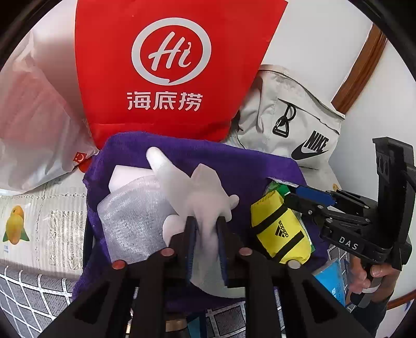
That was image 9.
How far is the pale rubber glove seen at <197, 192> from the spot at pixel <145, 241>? 67 mm
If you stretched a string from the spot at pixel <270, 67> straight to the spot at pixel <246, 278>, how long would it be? 293 mm
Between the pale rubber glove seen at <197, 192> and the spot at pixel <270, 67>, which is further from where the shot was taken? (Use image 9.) The spot at pixel <270, 67>
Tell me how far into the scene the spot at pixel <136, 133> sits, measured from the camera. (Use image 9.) 206 mm
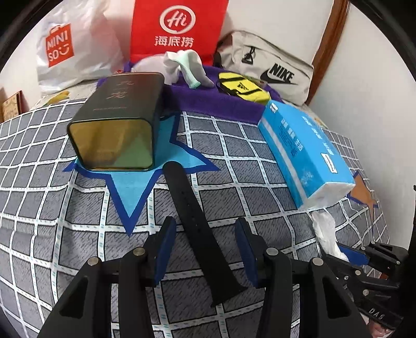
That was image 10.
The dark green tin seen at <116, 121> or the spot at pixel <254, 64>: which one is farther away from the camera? The spot at pixel <254, 64>
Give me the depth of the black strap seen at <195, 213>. 132 mm
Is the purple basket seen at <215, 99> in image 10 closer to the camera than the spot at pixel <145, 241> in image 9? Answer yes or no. No
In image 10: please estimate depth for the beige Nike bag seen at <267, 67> 340 mm
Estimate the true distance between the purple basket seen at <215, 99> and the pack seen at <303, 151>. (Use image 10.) 141 mm
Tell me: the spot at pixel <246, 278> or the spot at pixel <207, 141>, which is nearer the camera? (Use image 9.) The spot at pixel <246, 278>
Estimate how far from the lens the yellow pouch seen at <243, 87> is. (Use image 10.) 260 mm
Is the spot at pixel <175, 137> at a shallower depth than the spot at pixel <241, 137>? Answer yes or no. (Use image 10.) Yes
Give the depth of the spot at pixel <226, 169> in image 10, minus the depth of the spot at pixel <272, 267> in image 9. 105 mm
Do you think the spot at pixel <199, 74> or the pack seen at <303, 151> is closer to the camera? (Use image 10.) The pack seen at <303, 151>
